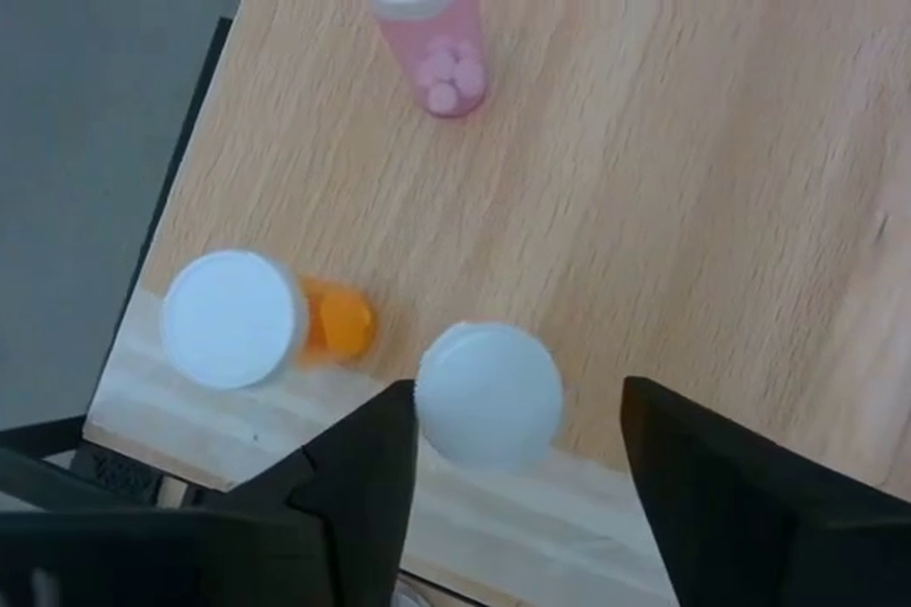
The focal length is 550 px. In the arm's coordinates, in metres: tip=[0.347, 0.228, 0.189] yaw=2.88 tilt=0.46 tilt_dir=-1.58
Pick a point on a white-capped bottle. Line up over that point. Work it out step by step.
White-capped bottle: at (488, 393)
Spot straight below the gripper: (520, 403)
Offset right in the image ≈ -0.005 m
Offset up in the image ≈ 0.003 m
Image right, in the arm's axes = (cos(yaw), sin(yaw)) = (cos(2.88), sin(2.88)) = (-0.966, 0.259)
Image up, in the arm's axes = (-sin(yaw), cos(yaw)) = (-0.259, -0.966)
Move = offset right * image right + offset up * image up = -0.005 * (-0.966, 0.259) + 0.003 * (-0.259, -0.966) = (0.004, -0.004) m
Target = tip + move = (0.347, 0.228) + (0.004, -0.004) = (0.351, 0.224) m
Length of the move = sqrt(0.004^2 + (-0.004)^2) = 0.006 m
Lined up before moving (within 0.02 m)? 0.006 < 0.02, so yes
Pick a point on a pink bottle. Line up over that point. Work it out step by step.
Pink bottle: at (441, 49)
Spot straight below the gripper: (520, 403)
Offset right in the image ≈ -0.018 m
Offset up in the image ≈ 0.082 m
Image right, in the arm's axes = (cos(yaw), sin(yaw)) = (cos(2.88), sin(2.88)) = (-0.966, 0.259)
Image up, in the arm's axes = (-sin(yaw), cos(yaw)) = (-0.259, -0.966)
Move = offset right * image right + offset up * image up = -0.018 * (-0.966, 0.259) + 0.082 * (-0.259, -0.966) = (-0.004, -0.084) m
Target = tip + move = (0.347, 0.228) + (-0.004, -0.084) = (0.343, 0.144) m
Length of the move = sqrt((-0.004)^2 + (-0.084)^2) = 0.084 m
Lined up before moving (within 0.02 m)? 0.084 >= 0.02, so no
